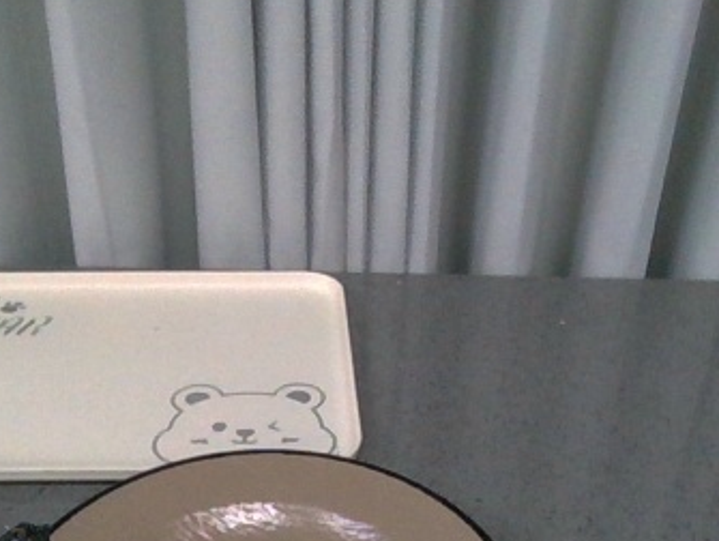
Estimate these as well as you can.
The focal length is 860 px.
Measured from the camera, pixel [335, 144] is 0.71 m away.
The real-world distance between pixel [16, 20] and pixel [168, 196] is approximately 0.18 m.
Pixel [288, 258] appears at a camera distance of 0.76 m.
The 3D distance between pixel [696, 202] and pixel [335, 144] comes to 0.32 m.
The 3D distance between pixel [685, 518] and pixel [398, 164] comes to 0.37 m.
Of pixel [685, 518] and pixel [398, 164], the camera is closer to pixel [685, 518].
